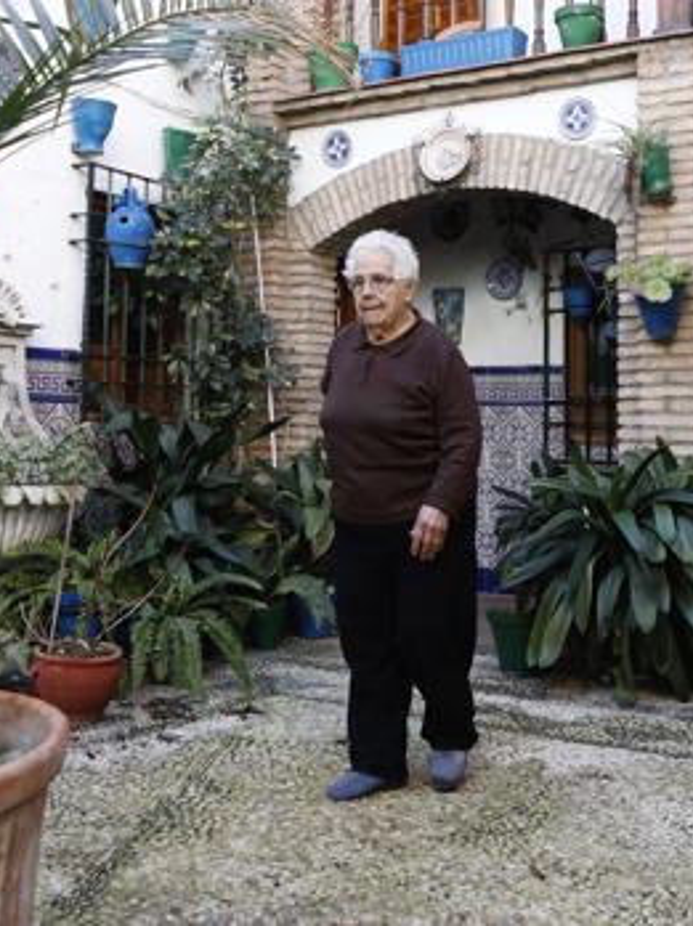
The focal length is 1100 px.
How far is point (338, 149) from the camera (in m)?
7.230
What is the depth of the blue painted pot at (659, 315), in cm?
577.3
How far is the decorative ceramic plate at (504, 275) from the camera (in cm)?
796.9
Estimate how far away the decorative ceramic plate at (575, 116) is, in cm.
629.7
